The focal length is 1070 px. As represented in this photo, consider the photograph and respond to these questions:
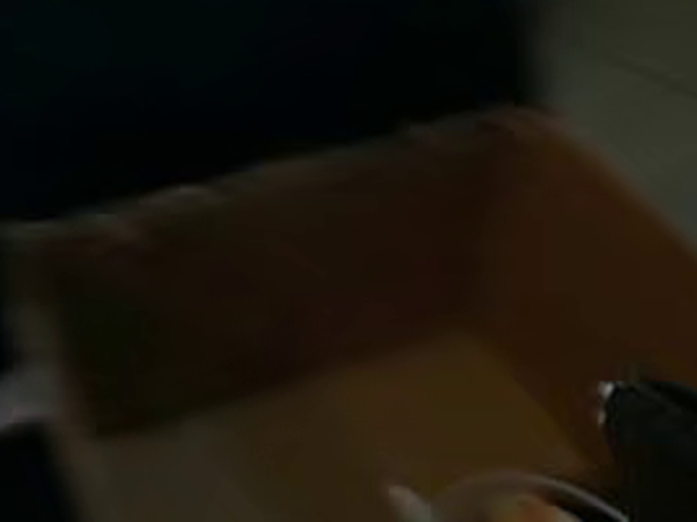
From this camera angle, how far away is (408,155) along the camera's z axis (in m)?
0.620

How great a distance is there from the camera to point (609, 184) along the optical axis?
581 mm

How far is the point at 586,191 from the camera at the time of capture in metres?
0.597

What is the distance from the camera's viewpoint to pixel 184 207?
0.566 metres

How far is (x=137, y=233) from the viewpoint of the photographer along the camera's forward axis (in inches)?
22.03

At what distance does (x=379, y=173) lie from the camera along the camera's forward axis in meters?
0.617

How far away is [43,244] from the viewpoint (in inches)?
21.13

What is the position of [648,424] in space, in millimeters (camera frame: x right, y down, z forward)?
(28, 15, 105)

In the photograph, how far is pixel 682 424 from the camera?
3.91 inches

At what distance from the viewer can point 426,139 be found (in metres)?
0.623
